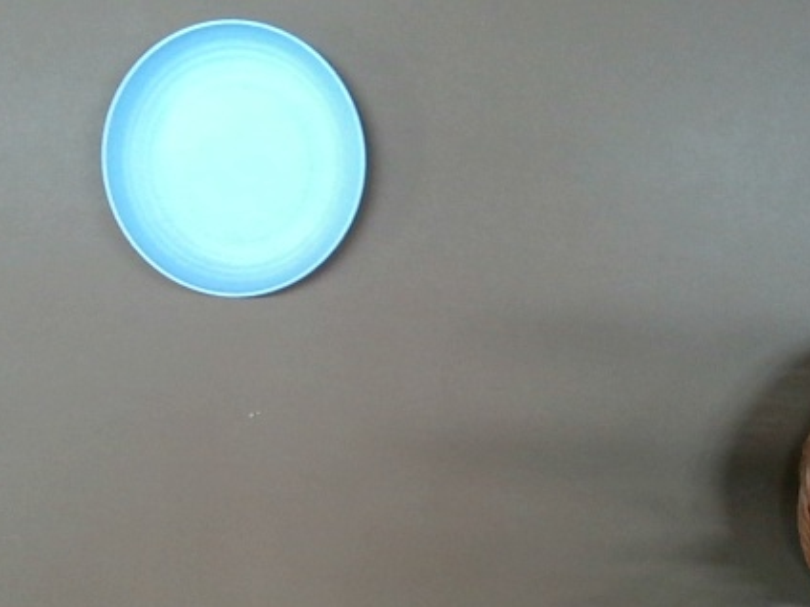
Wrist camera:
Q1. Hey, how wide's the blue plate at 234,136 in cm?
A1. About 20.0 centimetres.

